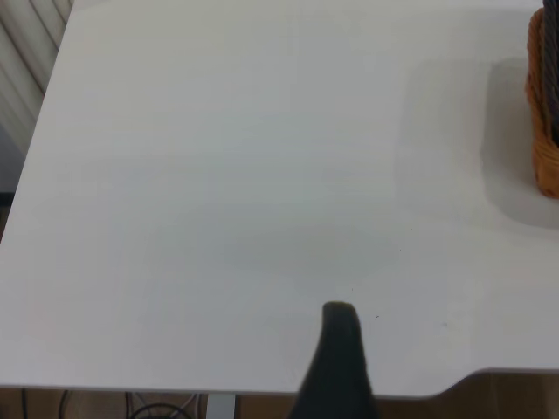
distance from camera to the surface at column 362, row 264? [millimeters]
Roughly 508 mm.
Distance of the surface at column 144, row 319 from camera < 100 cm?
Yep.
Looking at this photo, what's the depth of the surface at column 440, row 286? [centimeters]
Roughly 49.6 cm.
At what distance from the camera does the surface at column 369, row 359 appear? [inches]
Roughly 18.4 in.
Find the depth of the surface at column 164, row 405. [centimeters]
Roughly 133.0 cm.
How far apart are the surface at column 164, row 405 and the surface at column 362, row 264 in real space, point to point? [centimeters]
Roughly 99.6 cm.
